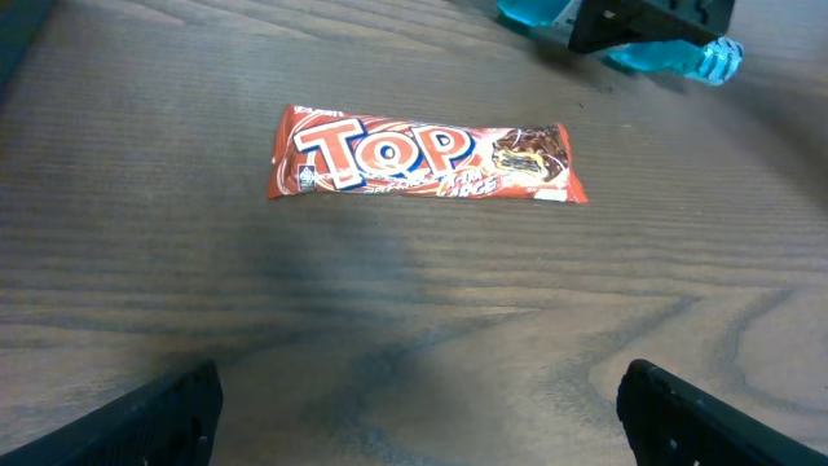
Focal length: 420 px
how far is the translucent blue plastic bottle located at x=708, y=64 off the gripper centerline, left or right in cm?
That's 19.8cm to the right.
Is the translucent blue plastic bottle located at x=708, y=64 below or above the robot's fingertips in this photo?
In the photo, the translucent blue plastic bottle located at x=708, y=64 is above the robot's fingertips.
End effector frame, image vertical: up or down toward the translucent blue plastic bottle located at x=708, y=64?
Up, as the camera sees it.
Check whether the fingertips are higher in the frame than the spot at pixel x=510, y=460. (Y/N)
Y.
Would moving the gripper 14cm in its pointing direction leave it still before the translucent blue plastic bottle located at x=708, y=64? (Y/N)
Y
